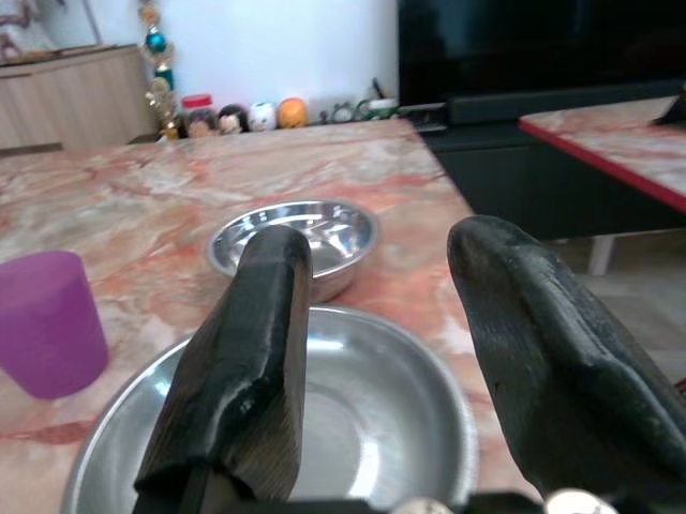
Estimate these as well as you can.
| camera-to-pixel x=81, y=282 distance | 275 millimeters. |
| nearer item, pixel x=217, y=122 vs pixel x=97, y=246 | Pixel x=97, y=246. |
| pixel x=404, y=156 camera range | 660 millimeters. |
